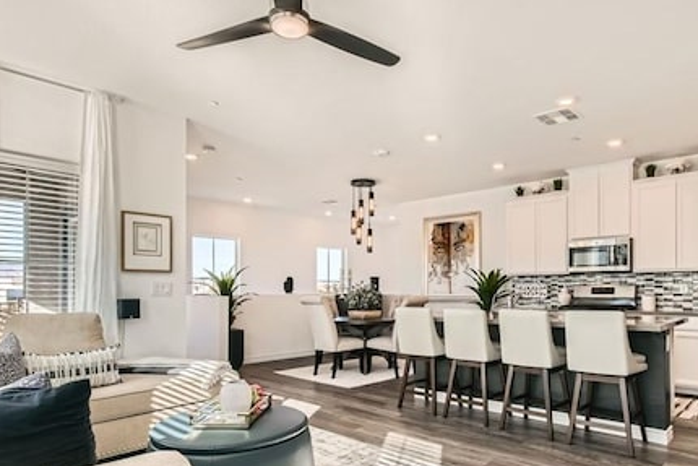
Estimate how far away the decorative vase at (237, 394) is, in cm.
240.2
